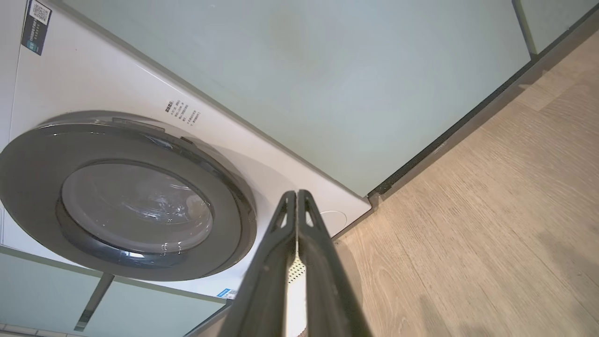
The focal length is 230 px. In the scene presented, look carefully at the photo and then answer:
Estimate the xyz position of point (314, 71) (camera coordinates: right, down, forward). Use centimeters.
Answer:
(2.7, -14.8, 35.0)

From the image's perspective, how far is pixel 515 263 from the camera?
13.55 inches

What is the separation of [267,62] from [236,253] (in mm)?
438

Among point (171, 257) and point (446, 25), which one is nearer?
point (446, 25)

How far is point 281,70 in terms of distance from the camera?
1.118 feet

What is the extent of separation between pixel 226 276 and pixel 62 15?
67.3 cm

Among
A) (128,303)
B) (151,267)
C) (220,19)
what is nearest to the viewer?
(220,19)

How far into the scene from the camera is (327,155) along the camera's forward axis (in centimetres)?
45.2

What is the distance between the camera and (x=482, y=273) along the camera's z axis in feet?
1.219

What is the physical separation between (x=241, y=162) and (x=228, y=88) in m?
0.140

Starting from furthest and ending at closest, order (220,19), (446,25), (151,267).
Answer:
(151,267) > (446,25) > (220,19)

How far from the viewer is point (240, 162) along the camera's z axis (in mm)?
429

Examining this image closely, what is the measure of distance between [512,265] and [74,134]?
70.2cm

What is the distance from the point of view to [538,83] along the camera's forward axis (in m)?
0.451

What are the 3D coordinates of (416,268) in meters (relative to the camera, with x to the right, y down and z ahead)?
(0.244, 0.205, 0.457)

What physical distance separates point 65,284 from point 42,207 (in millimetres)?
328

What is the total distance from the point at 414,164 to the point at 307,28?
1.261 ft

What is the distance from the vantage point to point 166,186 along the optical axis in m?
0.454

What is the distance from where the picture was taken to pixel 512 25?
35.4 centimetres

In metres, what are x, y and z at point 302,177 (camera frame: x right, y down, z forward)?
(0.011, 0.020, 0.475)

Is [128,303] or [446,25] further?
[128,303]

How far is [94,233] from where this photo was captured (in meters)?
0.501

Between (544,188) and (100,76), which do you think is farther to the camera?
(544,188)
